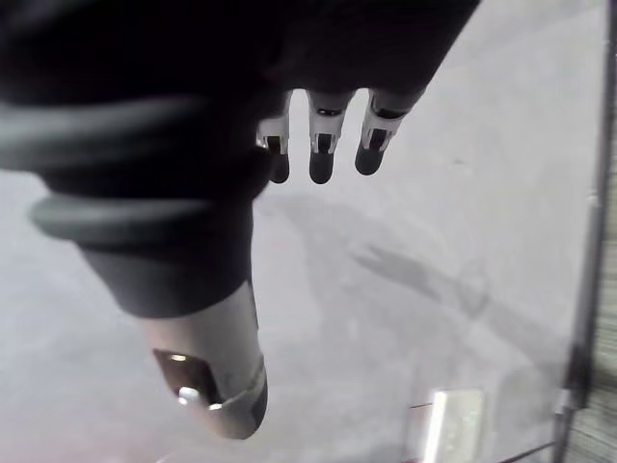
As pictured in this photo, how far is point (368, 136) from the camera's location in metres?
0.138

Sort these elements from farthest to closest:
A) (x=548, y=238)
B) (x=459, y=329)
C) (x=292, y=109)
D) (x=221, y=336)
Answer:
(x=548, y=238) > (x=459, y=329) > (x=292, y=109) > (x=221, y=336)

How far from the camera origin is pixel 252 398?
7.5 centimetres

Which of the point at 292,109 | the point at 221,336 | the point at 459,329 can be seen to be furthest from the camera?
the point at 459,329

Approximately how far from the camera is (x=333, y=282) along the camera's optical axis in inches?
9.08

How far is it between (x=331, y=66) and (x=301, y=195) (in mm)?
150

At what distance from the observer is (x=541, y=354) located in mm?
455

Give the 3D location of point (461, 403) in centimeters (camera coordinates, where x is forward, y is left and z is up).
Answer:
(34.1, -18.8, -19.0)

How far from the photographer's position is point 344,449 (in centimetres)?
24.6

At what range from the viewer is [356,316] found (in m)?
0.246

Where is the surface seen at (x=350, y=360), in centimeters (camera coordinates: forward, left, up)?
(24.5, -4.2, -9.9)

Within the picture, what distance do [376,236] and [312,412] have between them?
152 mm

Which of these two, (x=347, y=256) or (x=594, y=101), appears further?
(x=594, y=101)

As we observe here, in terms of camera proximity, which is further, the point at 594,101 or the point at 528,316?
the point at 594,101

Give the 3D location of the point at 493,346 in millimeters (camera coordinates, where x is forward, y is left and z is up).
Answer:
(376, -249, -135)

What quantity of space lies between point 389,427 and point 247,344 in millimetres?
275

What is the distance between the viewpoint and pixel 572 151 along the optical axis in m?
0.505

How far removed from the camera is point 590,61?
0.549 m

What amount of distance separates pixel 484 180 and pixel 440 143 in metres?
0.096

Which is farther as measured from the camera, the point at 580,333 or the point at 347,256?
the point at 580,333

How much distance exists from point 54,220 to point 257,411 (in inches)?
2.60

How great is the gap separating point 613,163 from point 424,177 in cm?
47.4

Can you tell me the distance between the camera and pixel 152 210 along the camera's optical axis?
0.045 metres
